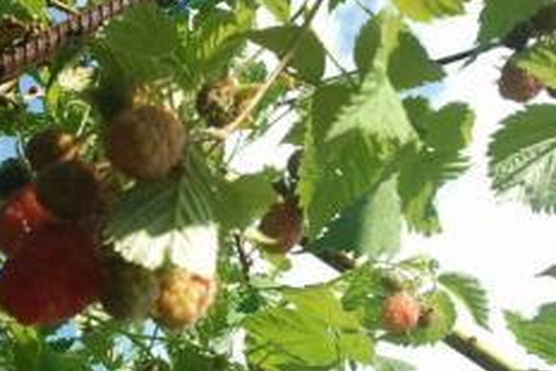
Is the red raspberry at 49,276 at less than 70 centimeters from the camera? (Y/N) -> Y
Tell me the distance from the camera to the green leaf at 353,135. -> Somewhere near 39.1 centimeters.
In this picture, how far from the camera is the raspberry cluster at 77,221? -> Somewhere near 37.5 centimeters.
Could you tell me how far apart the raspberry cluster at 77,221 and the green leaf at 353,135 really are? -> Looks like 6.9 centimeters.
